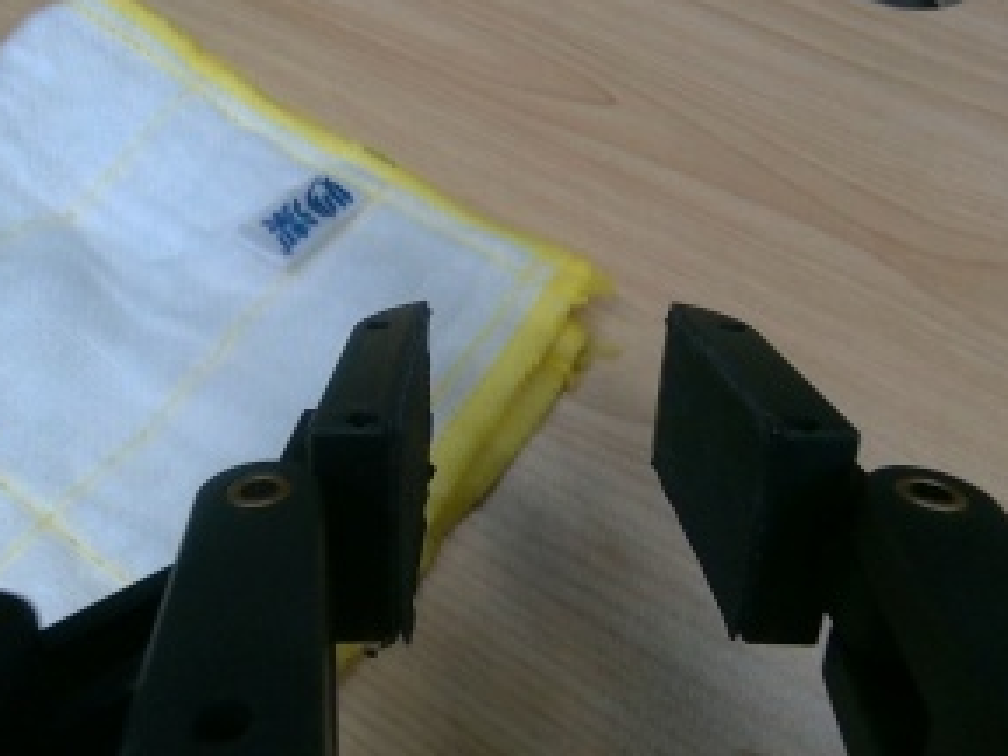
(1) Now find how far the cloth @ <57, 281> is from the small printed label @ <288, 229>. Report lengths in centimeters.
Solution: Estimated: 4.4 cm.
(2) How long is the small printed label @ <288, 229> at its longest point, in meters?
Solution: I'd say 0.021 m.
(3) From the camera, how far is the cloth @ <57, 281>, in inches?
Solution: Close to 5.6 in.
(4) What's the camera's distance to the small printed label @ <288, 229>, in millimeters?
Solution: I'd estimate 150 mm.
